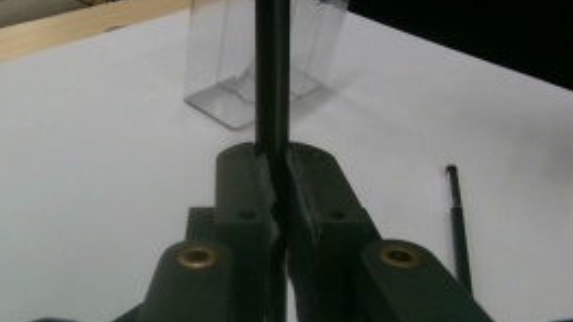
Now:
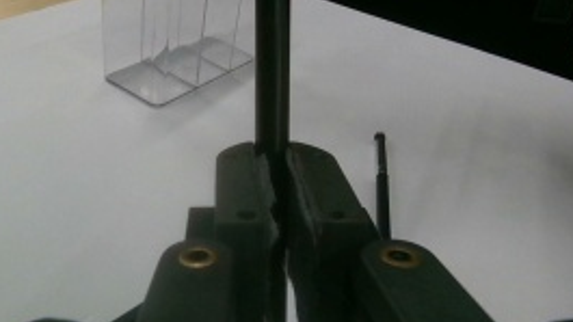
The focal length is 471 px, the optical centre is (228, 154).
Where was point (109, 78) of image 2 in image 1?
[188, 100]
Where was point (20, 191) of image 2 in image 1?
[114, 208]
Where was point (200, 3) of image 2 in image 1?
hidden
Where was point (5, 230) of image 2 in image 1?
[104, 245]
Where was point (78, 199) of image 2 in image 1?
[168, 219]
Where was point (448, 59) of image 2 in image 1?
[514, 89]
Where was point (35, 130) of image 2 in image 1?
[122, 149]
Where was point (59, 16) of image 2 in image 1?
[134, 35]
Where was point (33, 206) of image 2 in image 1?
[127, 223]
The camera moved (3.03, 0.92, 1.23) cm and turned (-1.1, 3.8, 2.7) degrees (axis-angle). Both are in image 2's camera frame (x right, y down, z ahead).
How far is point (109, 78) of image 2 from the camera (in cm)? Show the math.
Same point in image 1: (188, 100)
Lens distortion: small
With the camera's turn undone = (188, 100) rotated by (1.1, -3.8, -2.7) degrees = (153, 93)
Disparity in x = 153 - 109 = 44 px
Pixels from centre = 153 - 228 = -75 px
Depth = (focal length × move right - pixels from centre × move ahead) / disparity = (471 × 3.03 - (-75) × 1.23) / 44 = (1427.13 - (-92.25)) / 44 = 1519.38 / 44 = 34.5 cm
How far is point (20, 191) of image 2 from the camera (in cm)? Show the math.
Same point in image 1: (114, 208)
Lens distortion: small
With the camera's turn undone = (114, 208) rotated by (1.1, -3.8, -2.7) degrees = (83, 206)
Disparity in x = 83 - 20 = 63 px
Pixels from centre = 83 - 228 = -145 px
Depth = (focal length × move right - pixels from centre × move ahead) / disparity = (471 × 3.03 - (-145) × 1.23) / 63 = (1427.13 - (-178.35)) / 63 = 1605.48 / 63 = 25.5 cm
